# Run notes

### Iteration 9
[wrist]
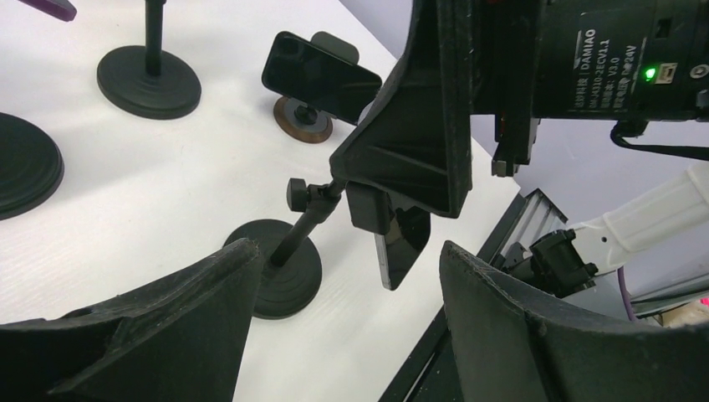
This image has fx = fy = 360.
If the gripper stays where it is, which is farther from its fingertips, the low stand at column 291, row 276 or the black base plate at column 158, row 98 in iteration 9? the black base plate

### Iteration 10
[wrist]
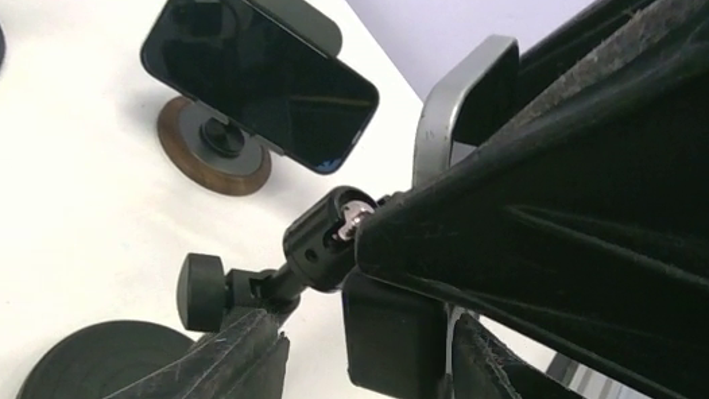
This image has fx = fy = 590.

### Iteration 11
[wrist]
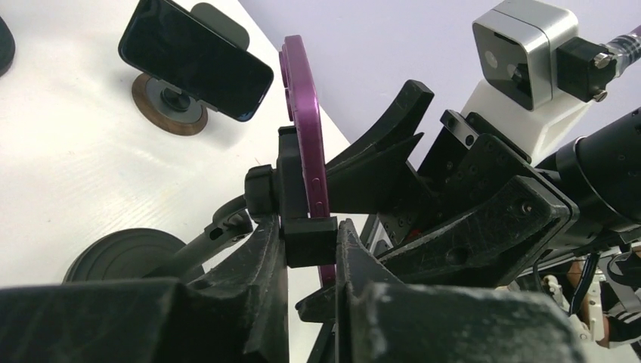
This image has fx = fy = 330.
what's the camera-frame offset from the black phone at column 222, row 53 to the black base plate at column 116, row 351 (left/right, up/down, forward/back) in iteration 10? left by 3.8 cm, down by 18.1 cm and back by 6.6 cm
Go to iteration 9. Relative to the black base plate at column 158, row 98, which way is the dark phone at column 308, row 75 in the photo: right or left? right
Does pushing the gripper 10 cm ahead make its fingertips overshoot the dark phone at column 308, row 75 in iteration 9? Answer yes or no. no
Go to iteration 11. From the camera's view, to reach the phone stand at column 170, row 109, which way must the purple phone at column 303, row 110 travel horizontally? left
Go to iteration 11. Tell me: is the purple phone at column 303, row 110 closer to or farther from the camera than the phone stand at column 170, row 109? closer
